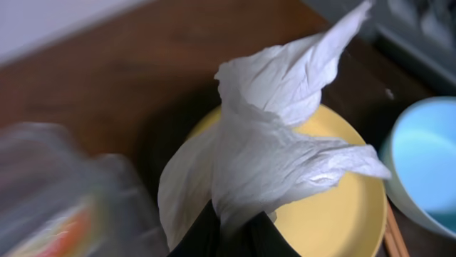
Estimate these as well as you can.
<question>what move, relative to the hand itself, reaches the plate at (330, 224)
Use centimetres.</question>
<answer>9.3 cm to the right; 9.9 cm down; 8.0 cm forward</answer>
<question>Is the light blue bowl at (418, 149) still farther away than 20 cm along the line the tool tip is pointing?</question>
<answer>no</answer>
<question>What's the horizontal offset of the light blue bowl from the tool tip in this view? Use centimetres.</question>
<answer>19.1 cm to the right</answer>
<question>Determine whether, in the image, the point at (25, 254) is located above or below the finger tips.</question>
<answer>below</answer>
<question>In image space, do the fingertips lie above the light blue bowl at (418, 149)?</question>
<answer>no</answer>
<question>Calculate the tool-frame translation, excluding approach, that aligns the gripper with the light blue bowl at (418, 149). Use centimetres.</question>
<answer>19.1 cm to the right; 4.8 cm down</answer>
